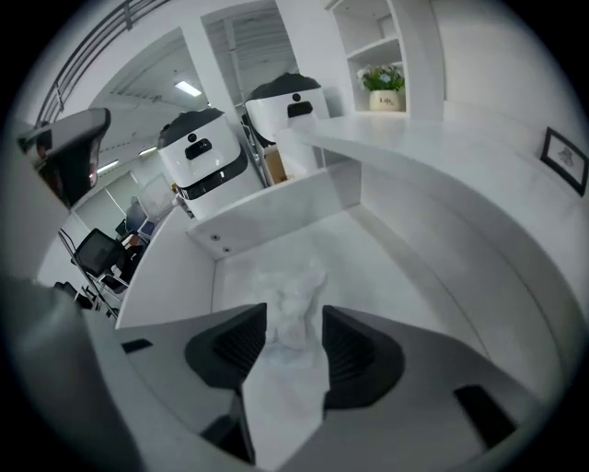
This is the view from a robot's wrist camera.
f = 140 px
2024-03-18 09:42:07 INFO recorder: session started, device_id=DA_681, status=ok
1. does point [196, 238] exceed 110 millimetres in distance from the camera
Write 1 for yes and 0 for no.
1
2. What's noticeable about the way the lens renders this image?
Fisheye distortion with dark, rounded corners
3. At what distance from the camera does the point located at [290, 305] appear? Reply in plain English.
Depth: 140 millimetres.
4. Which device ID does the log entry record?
The log entry records the device ID DA_681.
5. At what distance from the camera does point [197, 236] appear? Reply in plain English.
Close to 183 millimetres.
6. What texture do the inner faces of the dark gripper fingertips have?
Ridged, with fine parallel grooves
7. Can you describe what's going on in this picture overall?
A gripper with two dark, ridged fingertips reaches into a white, walled area, with a pale, crumpled-looking item between its fingers. Two white machines with black tops stand behind the low wall, and a potted plant sits on a ledge to the right. An office-like space with a monitor or chair and ceiling lights is visible on the left.
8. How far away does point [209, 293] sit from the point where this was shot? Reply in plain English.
Point [209, 293] sits about 176 millimetres away.
